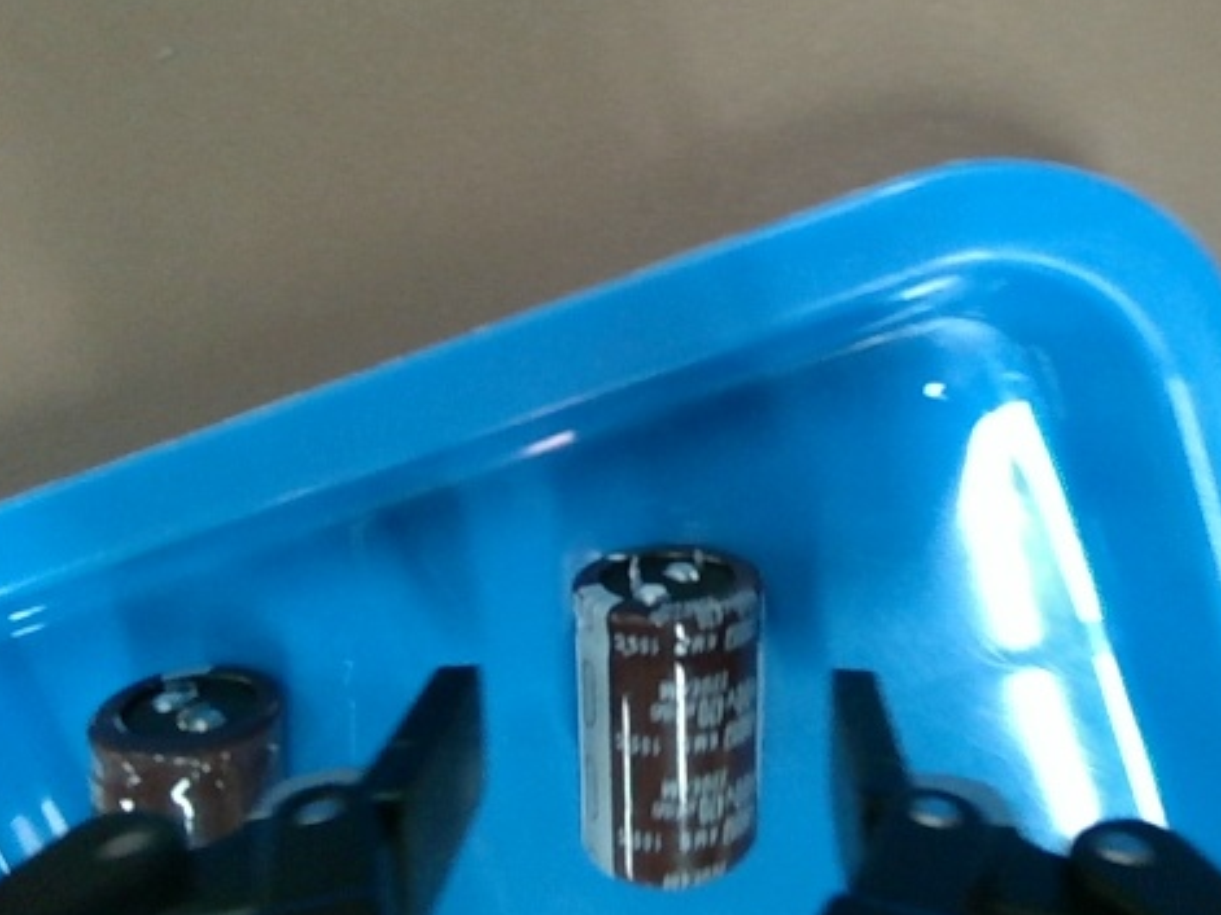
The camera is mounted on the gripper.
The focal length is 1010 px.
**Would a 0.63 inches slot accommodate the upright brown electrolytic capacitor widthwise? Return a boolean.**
false

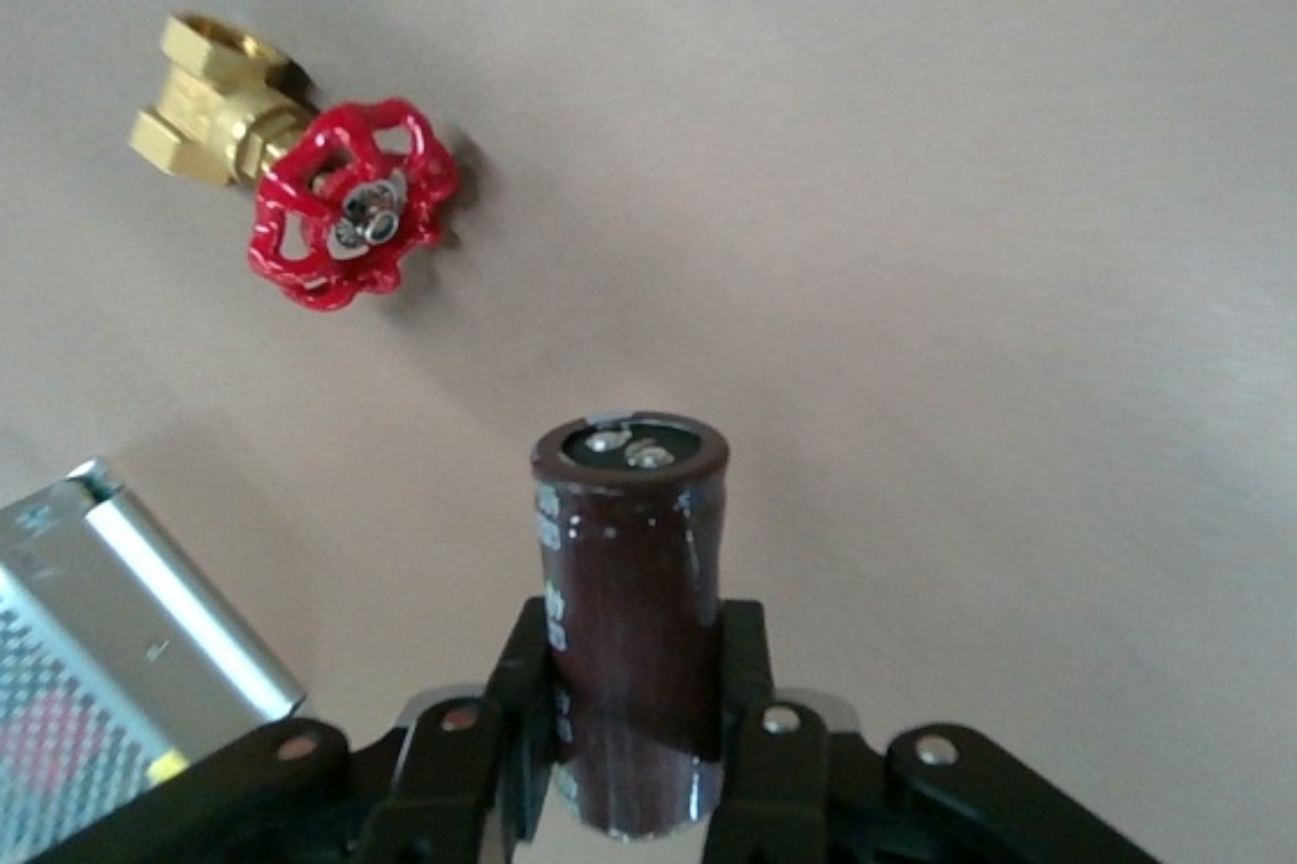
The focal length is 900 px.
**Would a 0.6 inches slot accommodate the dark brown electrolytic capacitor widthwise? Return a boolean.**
false

